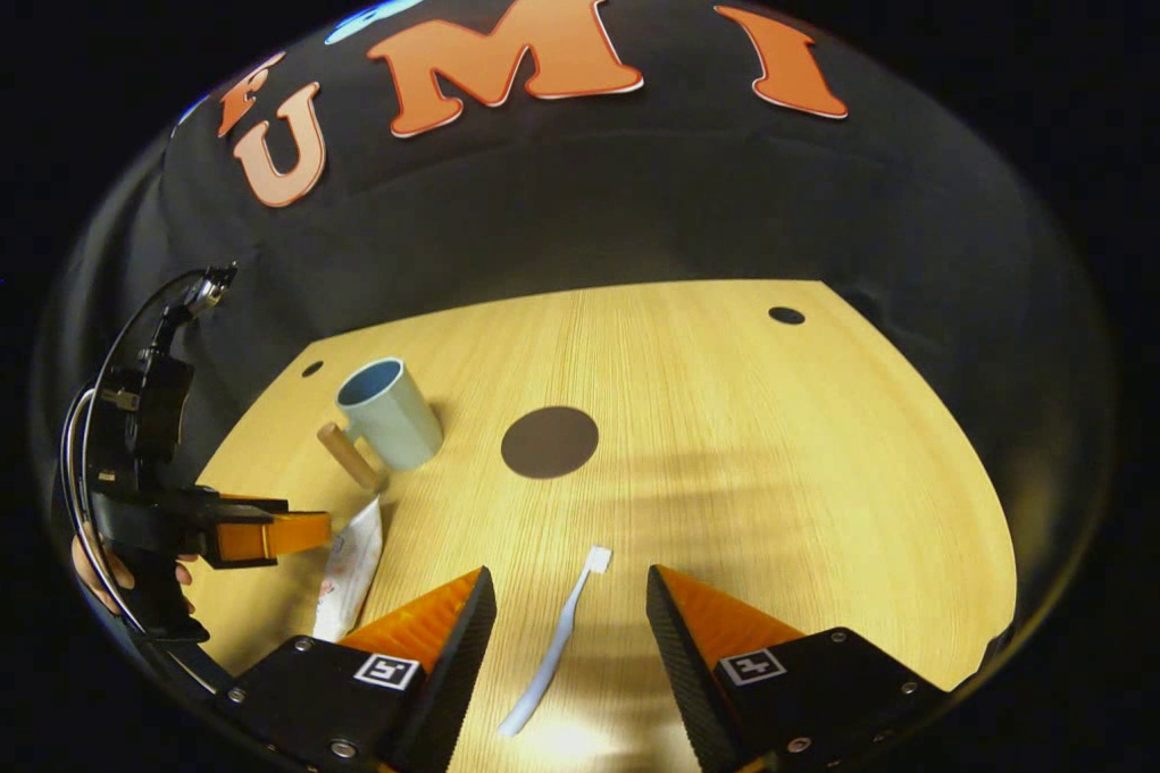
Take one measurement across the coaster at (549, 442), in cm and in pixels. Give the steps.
True size ≈ 8.1 cm
Opposite edges: (501, 442), (598, 442)
Size in the image = 598 − 501 = 97 px
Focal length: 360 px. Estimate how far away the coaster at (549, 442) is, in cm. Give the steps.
Distance from the camera = focal length × true size / size in the image = 360 × 8.1 / 97 = 30.1 cm
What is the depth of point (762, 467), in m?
0.238
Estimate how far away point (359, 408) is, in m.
0.244
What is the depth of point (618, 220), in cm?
41.5
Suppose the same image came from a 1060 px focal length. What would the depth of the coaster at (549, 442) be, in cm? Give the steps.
Distance from the camera = focal length × true size / size in the image = 1060 × 8.1 / 97 = 88.5 cm
